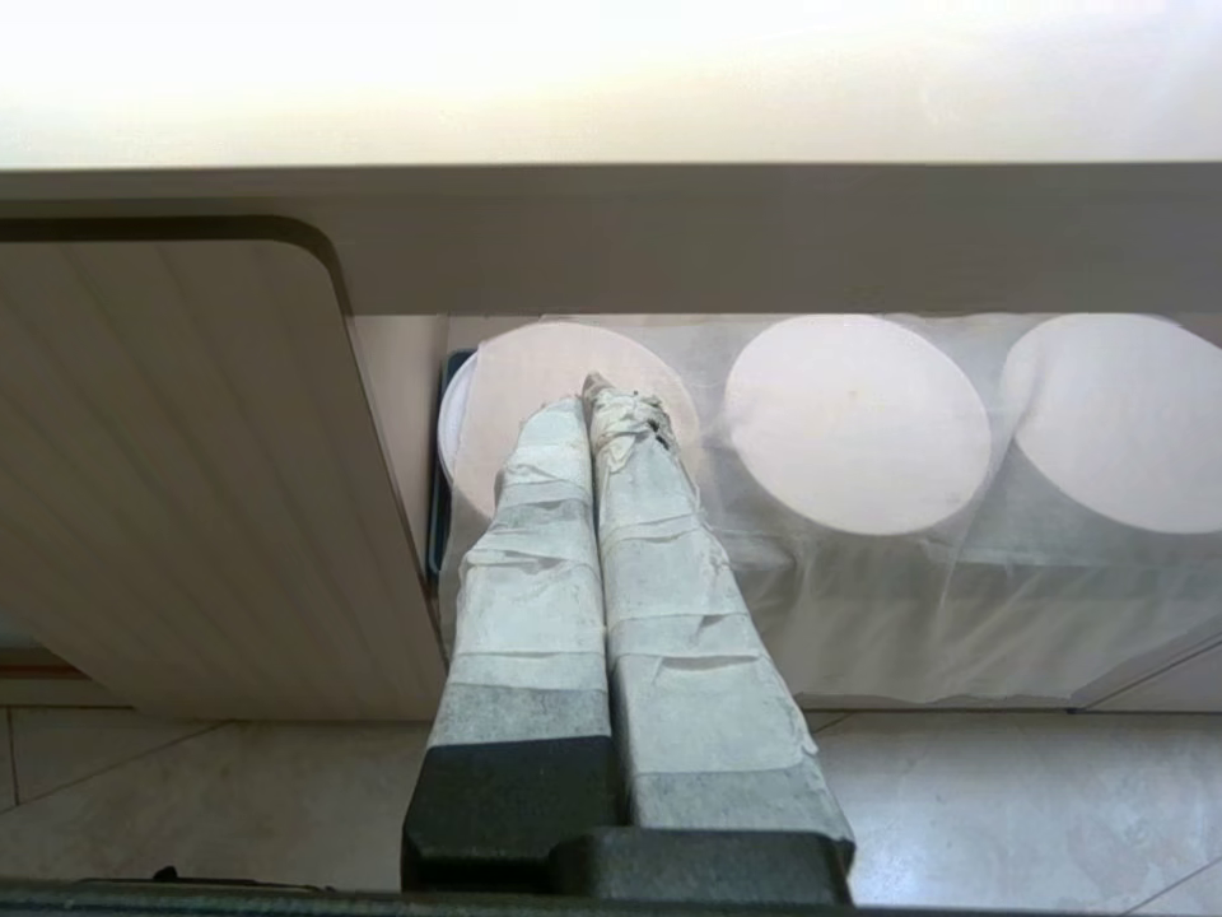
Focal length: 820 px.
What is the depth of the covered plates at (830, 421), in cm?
75.0
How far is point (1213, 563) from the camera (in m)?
0.74
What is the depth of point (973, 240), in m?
0.36
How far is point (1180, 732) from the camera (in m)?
1.07
